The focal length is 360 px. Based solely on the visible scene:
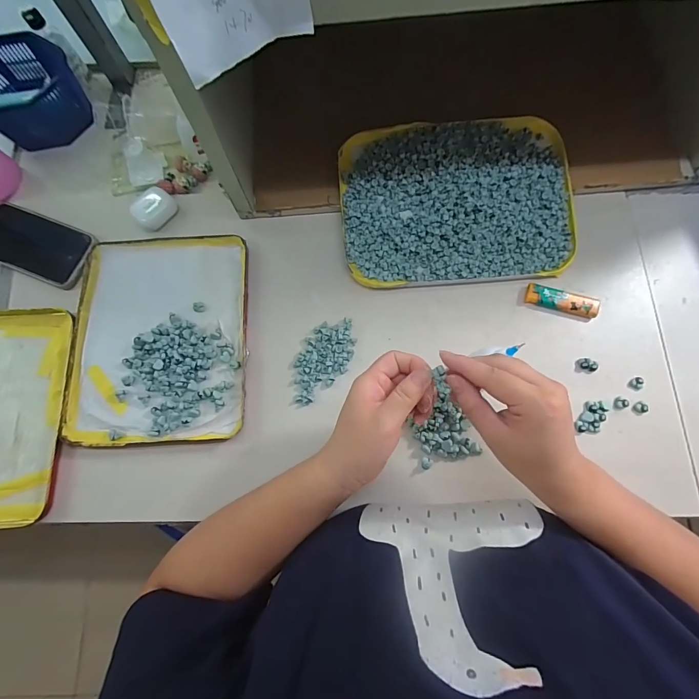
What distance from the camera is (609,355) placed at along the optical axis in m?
0.41

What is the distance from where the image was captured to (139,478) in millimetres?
404

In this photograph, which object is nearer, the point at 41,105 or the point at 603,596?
the point at 603,596

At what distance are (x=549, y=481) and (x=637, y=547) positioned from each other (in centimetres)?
7.7

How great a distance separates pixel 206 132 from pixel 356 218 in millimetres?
180

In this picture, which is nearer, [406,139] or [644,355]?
[644,355]

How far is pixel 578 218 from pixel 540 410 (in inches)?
12.73

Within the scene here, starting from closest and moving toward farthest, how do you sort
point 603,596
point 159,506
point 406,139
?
1. point 603,596
2. point 159,506
3. point 406,139

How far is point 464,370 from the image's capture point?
10.81 inches

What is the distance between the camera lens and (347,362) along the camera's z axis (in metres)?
0.42

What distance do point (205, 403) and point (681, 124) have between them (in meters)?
0.68

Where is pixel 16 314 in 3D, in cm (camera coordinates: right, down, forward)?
(-41.6, -4.4, 45.5)

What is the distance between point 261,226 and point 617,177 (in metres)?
0.46

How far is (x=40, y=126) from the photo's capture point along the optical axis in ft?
1.61

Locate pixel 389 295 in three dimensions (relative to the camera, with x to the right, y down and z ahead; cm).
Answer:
(4.8, -6.3, 43.2)

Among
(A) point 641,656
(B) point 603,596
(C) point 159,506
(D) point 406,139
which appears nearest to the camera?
(A) point 641,656

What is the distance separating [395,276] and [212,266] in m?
0.22

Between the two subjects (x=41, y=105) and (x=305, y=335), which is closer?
(x=305, y=335)

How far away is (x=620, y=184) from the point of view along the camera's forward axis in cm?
45.3

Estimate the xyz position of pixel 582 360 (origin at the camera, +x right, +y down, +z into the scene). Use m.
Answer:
(0.261, 0.012, 0.408)

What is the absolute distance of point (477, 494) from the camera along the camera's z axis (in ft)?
1.23

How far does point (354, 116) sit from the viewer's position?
528mm

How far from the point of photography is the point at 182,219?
482mm
